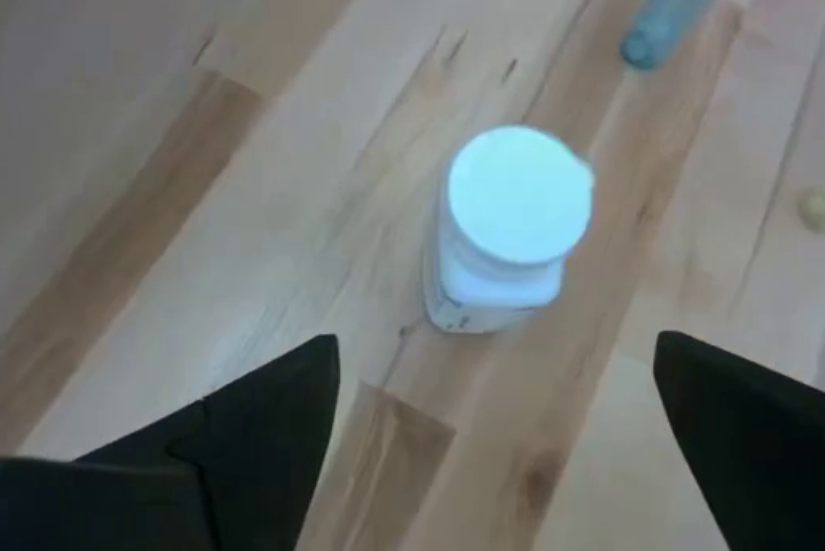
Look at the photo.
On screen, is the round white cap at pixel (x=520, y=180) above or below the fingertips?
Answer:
Above
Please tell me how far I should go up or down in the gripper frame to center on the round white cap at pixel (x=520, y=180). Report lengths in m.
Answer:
Up: 0.030 m
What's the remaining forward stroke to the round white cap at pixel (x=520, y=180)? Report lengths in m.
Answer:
About 0.039 m
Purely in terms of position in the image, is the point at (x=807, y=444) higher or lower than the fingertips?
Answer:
Lower
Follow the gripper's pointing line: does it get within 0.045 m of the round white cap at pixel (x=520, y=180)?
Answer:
Yes
